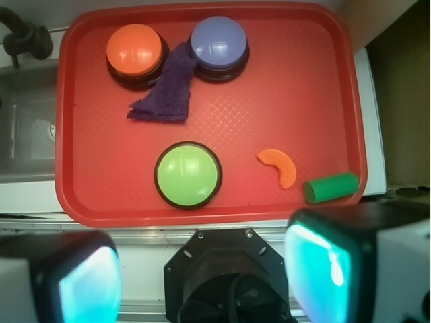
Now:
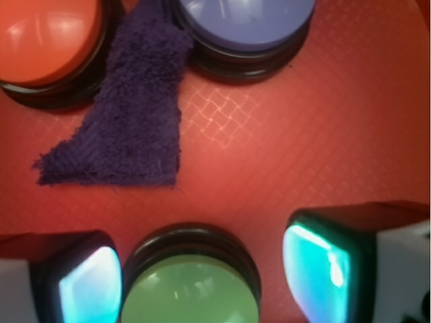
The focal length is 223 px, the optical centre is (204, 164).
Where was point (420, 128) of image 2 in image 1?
[310, 106]
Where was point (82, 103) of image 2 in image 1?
[148, 86]
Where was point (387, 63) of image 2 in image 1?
[290, 75]
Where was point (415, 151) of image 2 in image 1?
[306, 117]
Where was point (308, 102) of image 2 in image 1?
[248, 92]
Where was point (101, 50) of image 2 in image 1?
[160, 64]
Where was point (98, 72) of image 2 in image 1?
[158, 73]
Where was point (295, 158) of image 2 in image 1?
[241, 116]
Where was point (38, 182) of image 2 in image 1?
[123, 119]
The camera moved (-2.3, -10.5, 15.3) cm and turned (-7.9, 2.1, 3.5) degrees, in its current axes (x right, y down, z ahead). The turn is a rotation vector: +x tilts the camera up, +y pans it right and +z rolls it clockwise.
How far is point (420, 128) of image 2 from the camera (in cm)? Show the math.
In image 1: (310, 106)
Lens distortion: too large to triangulate
Depth by eye ≈ 14.2 cm
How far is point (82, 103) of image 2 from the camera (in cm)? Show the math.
In image 1: (148, 86)
Lens distortion: small
Corrected for the turn = (148, 86) rotated by (7.9, -2.1, -3.5) degrees = (130, 53)
Shift in y = 53 - 103 = -50 px
Pixels from centre = 53 - 164 = -111 px
Depth = (focal length · move down - pixels from centre · move ahead) / shift = (223 · (-10.5) - (-111) · 15.3) / (-50) = (-2341.5 - (-1698.3)) / (-50) = -643.2 / (-50) = 12.9 cm
